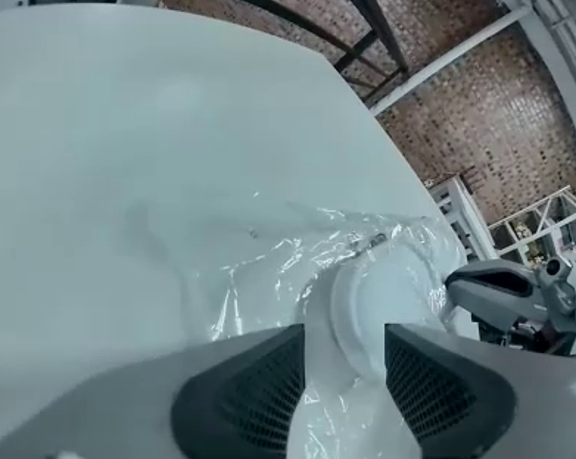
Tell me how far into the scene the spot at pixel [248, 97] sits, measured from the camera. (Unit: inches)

7.2

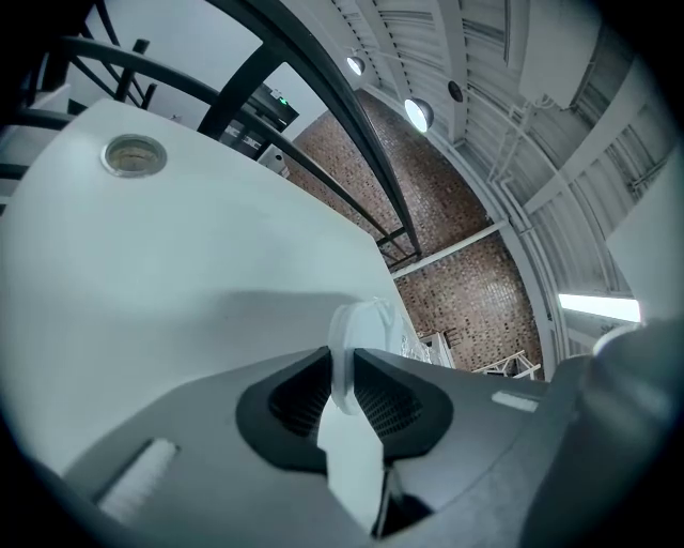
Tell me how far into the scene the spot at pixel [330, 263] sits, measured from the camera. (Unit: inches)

11.0

